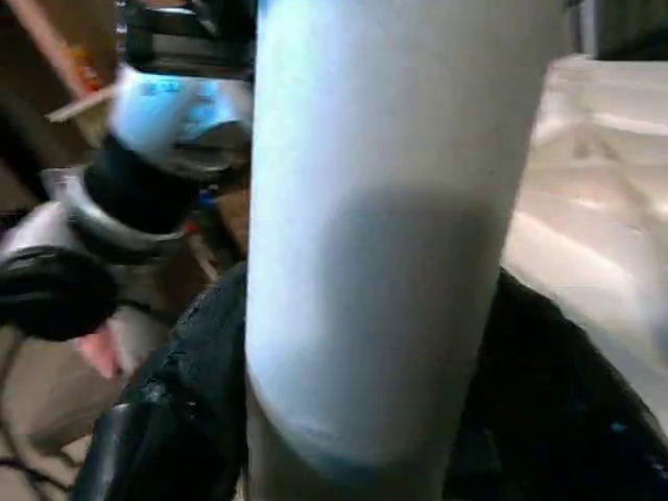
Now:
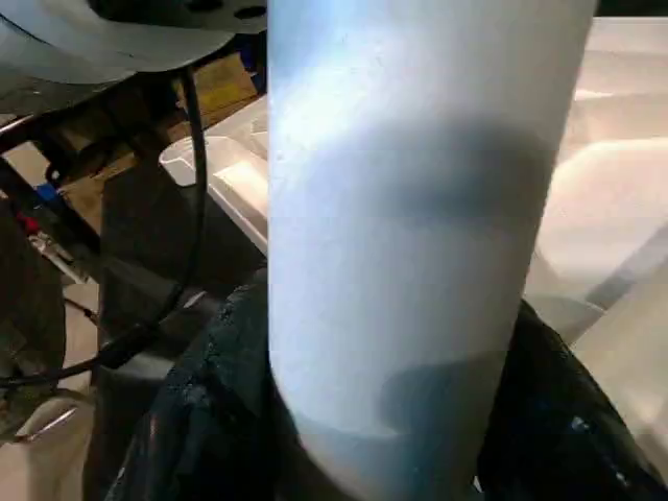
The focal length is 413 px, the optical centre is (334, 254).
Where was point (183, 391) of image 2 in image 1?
on the gripper
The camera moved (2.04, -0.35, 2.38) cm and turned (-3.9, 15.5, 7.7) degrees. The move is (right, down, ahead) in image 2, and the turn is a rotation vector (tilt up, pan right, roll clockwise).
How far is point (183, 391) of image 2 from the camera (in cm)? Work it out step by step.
In image 1: it moves with the camera, so can't triangulate
Estimated depth ≈ 6.3 cm
